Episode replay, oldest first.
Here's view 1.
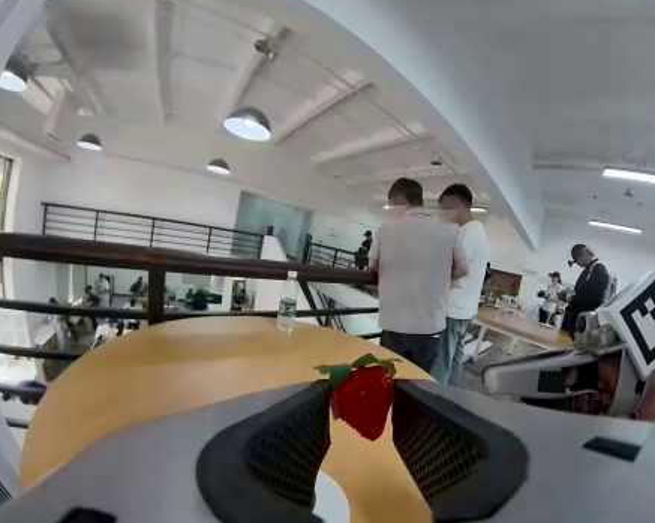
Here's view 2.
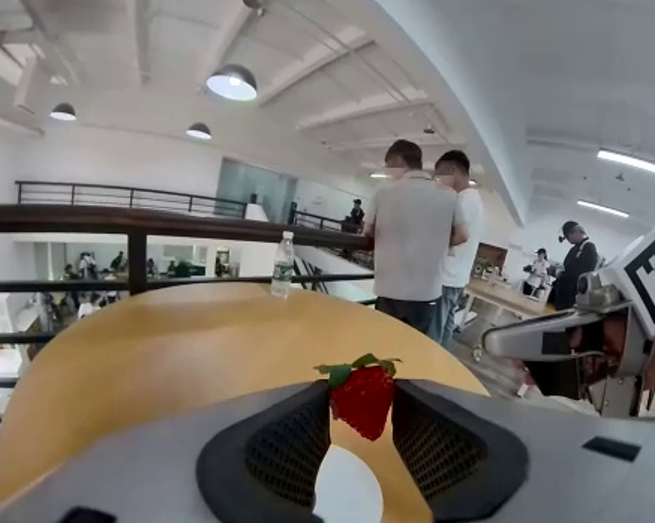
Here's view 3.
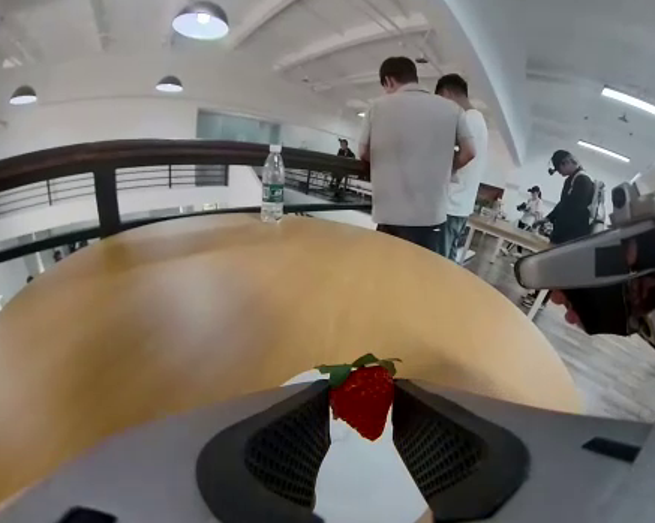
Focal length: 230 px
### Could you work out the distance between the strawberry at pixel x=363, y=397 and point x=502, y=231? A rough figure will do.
1.9 m.

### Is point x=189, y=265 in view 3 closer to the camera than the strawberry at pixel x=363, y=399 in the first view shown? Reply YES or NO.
NO.

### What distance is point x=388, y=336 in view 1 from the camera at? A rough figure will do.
1.1 m.

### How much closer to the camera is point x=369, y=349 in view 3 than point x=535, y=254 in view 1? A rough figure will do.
4.1 m.

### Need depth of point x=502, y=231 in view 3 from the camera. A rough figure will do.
1.4 m.

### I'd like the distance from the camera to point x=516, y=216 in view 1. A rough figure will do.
2.7 m.

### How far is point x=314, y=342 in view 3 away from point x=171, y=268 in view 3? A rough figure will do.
0.3 m.

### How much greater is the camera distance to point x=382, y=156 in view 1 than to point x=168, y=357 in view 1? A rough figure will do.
4.5 m.

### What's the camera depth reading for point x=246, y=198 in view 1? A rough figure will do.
6.1 m.

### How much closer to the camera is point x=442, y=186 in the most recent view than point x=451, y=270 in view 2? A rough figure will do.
0.5 m.

